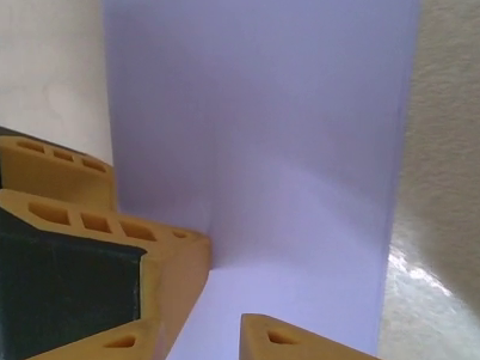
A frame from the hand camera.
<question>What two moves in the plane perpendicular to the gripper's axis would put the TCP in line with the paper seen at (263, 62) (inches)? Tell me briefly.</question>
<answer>Go 0.6 inches right and 1.7 inches up.</answer>
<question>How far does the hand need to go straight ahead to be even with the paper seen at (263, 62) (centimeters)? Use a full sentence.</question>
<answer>Along where the gripper points, the separation between its tips and the paper seen at (263, 62) is 4.8 centimeters.</answer>
